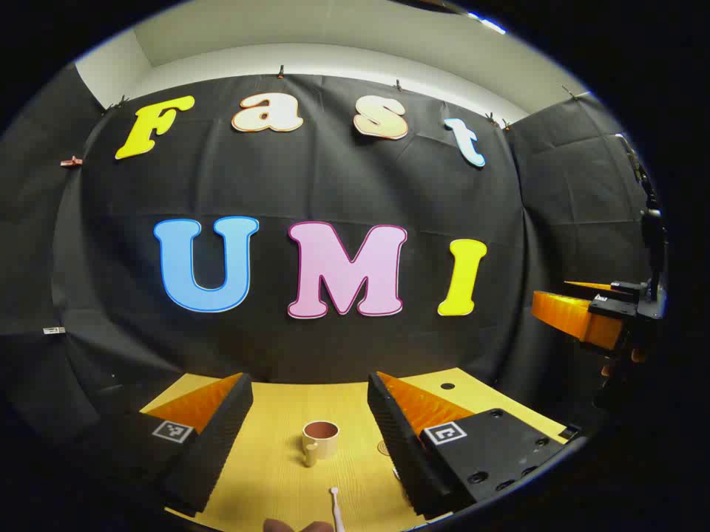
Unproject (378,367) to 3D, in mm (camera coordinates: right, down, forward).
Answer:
(88, 377, 718)

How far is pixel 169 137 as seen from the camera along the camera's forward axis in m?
0.489

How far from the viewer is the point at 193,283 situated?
54.3cm

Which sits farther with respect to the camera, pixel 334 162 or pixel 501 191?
pixel 501 191

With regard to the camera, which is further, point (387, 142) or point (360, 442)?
point (387, 142)

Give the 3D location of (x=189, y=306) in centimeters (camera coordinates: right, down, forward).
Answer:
(-46.0, 12.9, 54.1)

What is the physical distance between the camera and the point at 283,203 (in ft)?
2.011

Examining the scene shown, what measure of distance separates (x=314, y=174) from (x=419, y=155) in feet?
1.262

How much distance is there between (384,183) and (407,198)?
92mm

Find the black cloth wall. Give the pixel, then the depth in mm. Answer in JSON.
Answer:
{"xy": [313, 192], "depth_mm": 636}

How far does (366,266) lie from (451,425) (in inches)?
24.40

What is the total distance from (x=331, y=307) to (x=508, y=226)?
2.607ft

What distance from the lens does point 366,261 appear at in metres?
0.685

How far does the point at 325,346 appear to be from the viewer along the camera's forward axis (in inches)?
26.45

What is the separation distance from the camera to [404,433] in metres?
0.074

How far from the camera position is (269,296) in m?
0.619

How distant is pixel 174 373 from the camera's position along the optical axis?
533 millimetres

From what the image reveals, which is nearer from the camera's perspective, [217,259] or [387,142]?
[217,259]

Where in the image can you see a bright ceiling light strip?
[485, 22]
